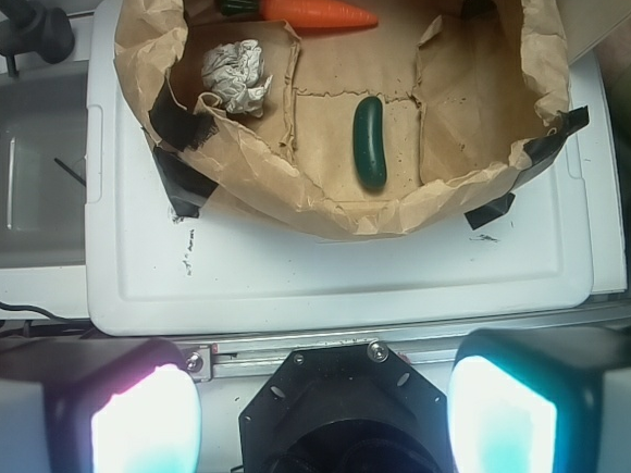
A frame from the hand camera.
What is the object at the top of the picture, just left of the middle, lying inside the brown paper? It is a carrot, probably a toy one.
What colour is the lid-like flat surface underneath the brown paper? White
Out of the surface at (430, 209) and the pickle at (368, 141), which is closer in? surface at (430, 209)
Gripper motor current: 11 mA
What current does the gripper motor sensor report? The gripper motor current reads 11 mA.
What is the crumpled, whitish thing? A balled-up piece of paper
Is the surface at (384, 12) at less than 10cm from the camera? No.
